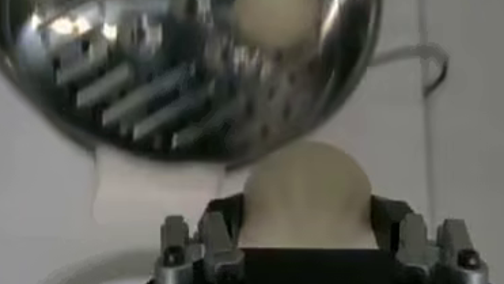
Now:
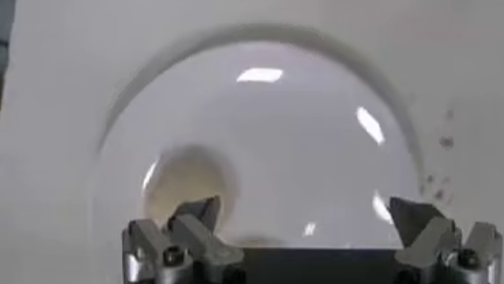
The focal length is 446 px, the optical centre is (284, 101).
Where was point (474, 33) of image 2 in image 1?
hidden
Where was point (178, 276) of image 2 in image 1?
on the gripper
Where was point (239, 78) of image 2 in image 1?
out of view
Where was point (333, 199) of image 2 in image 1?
out of view
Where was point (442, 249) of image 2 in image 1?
on the gripper
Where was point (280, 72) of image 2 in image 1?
out of view
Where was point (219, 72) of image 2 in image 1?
out of view
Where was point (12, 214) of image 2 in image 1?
out of view
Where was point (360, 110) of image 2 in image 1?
out of view
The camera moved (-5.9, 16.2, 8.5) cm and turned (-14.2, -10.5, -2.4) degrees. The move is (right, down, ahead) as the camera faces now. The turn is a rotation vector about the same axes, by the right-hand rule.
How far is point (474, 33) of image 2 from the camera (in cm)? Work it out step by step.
Match in image 1: hidden, so can't triangulate
Estimated depth: about 46.3 cm
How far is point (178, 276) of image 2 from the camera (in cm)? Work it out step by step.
Match in image 1: it moves with the camera, so can't triangulate
Estimated depth: about 14.2 cm
